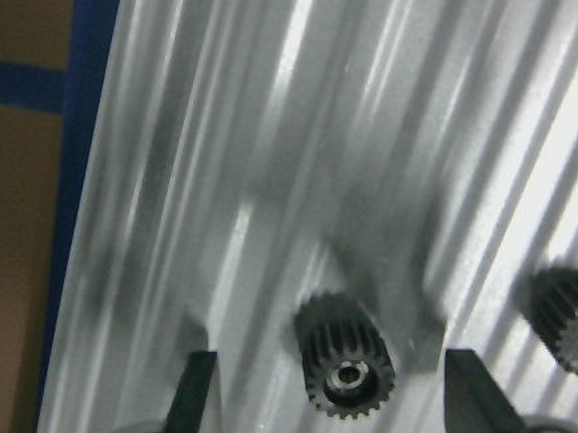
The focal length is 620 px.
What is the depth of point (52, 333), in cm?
15.2
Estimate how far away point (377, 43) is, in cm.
13.3
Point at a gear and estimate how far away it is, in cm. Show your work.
Pixel: (349, 373)
Endpoints: (321, 294), (361, 413)
Size in the image = √((361 - 321)² + (413 - 294)²) = 126 px
Physical size ≈ 2.9 cm
Distance from the camera = focal length · physical size / size in the image = 620 · 2.9 / 126 = 14.3 cm
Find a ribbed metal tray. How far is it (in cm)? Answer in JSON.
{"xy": [408, 72], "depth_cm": 13.5}
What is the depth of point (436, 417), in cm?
16.4
